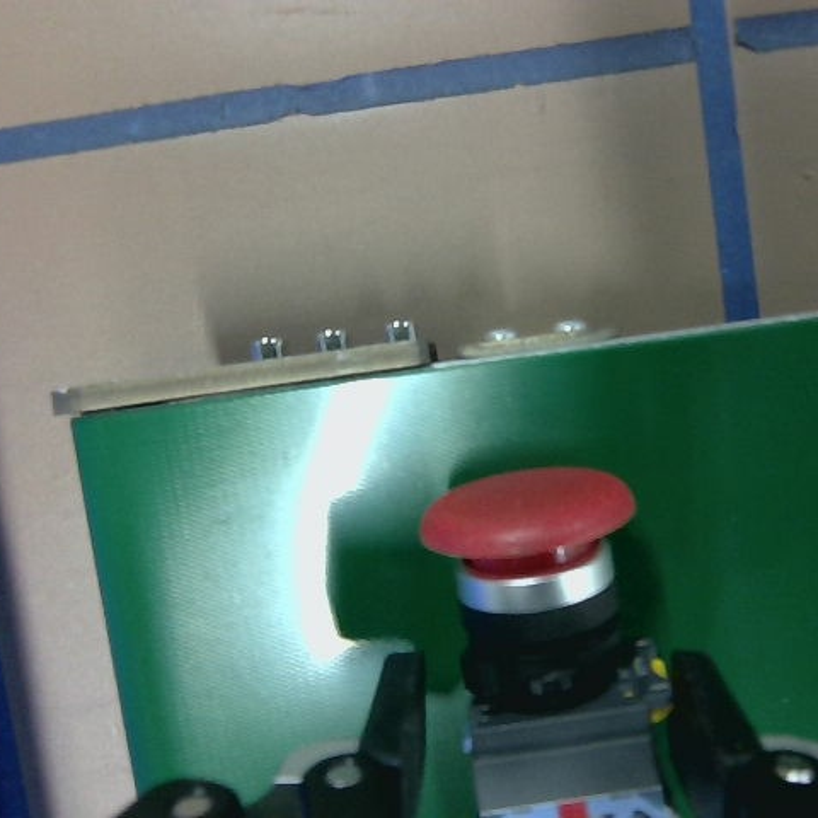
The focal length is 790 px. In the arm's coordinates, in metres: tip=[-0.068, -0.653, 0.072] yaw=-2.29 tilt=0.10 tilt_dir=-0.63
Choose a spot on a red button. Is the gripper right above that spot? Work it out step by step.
Red button: at (535, 512)
Where the gripper would land: (558, 695)
Gap right in the picture ≈ -0.004 m
Gap up in the picture ≈ 0.041 m
Picture right, in the arm's axes = (cos(yaw), sin(yaw)) = (cos(-2.29), sin(-2.29)) = (-0.659, -0.752)
Picture up, in the arm's axes = (-sin(yaw), cos(yaw)) = (0.752, -0.659)
Move = gap right * picture right + gap up * picture up = -0.004 * (-0.659, -0.752) + 0.041 * (0.752, -0.659) = (0.033, -0.024) m
New position = tip + move = (-0.068, -0.653) + (0.033, -0.024) = (-0.035, -0.677) m
Length of the move = sqrt(0.033^2 + (-0.024)^2) = 0.041 m
Lined up (within 0.02 m)? 0.041 >= 0.02, so no
